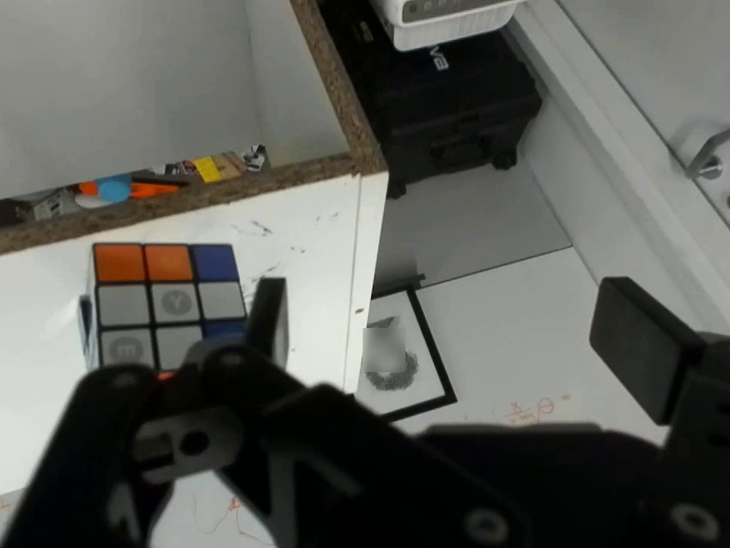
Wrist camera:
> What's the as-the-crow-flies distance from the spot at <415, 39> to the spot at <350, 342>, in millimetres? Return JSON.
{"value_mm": 1109}
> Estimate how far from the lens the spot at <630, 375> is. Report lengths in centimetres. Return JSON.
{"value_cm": 14.1}
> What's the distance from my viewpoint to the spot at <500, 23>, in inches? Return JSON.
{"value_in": 53.4}
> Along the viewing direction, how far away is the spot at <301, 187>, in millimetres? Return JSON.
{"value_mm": 233}
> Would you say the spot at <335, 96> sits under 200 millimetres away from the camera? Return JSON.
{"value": false}
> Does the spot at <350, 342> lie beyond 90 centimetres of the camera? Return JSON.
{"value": false}
